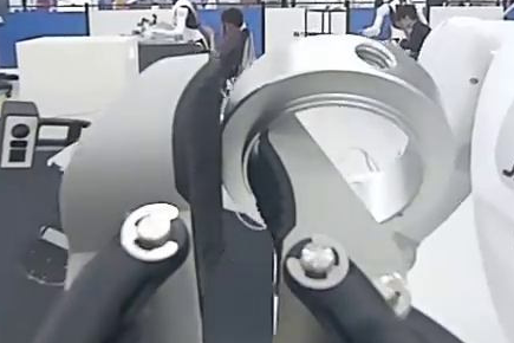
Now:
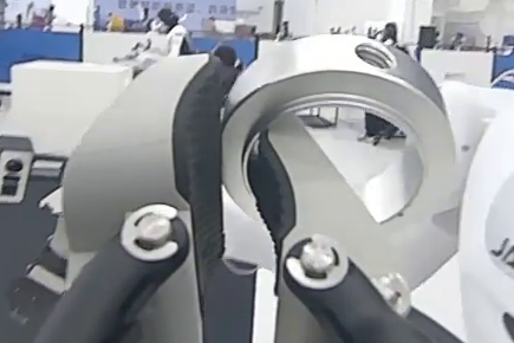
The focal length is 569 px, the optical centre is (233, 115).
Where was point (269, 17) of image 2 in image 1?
out of view
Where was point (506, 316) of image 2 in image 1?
out of view
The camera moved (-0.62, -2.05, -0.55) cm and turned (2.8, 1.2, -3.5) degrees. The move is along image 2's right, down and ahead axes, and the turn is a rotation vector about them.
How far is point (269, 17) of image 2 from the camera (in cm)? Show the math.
Match in image 1: out of view, so can't triangulate
Depth ≈ 768.1 cm
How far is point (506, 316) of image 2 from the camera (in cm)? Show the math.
Match in image 1: out of view, so can't triangulate
Depth ≈ 30.4 cm
